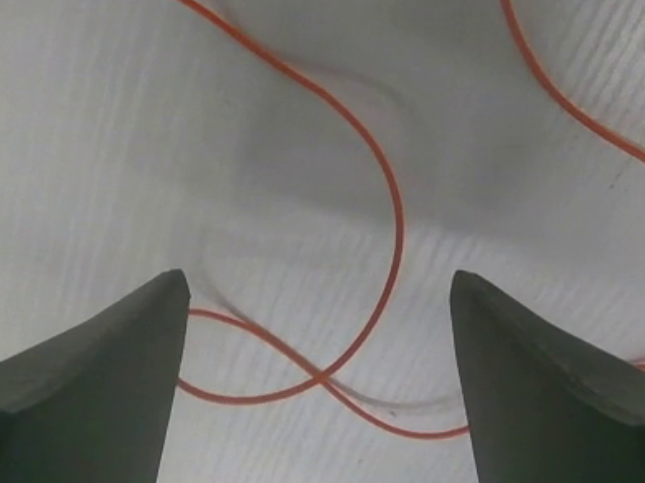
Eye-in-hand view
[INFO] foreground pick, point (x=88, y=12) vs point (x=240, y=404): point (x=88, y=12)
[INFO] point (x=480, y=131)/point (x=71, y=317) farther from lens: point (x=71, y=317)
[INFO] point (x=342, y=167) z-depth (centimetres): 17
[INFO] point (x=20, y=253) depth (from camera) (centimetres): 19
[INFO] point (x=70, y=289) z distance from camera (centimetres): 20
